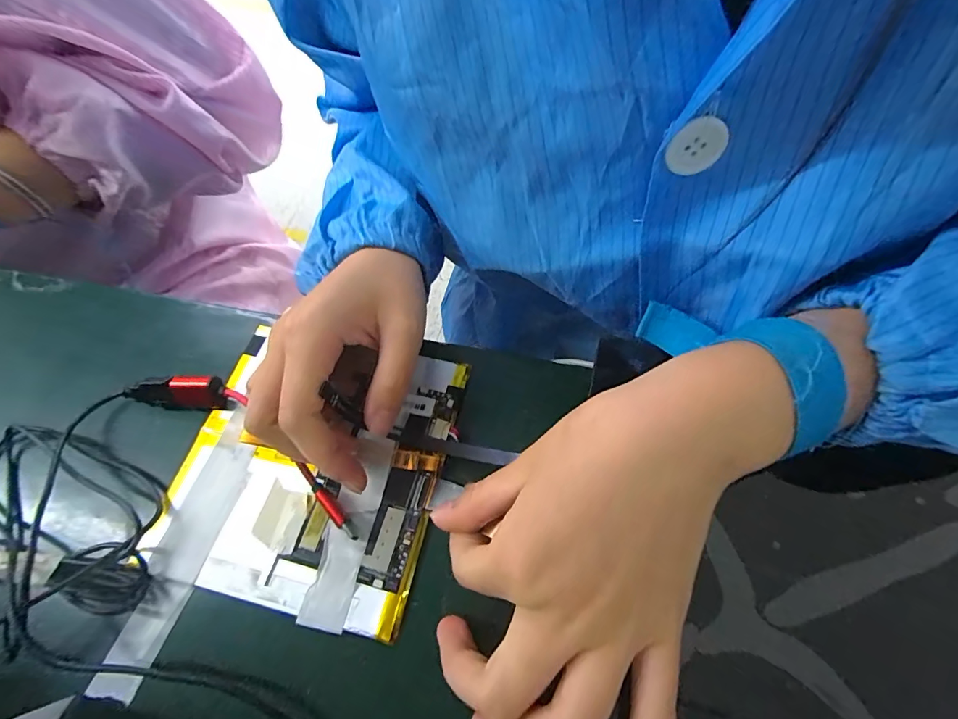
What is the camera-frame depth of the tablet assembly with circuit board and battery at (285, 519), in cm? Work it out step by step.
Edges: (148, 386), (444, 460)
True span across the line of sight ≈ 14.7 cm
Span in the image = √((444 − 148)² + (460 − 386)²) = 305 px
Focal length ≈ 430 px
Depth = focal length × true span / span in the image = 430 × 14.7 / 305 = 20.7 cm
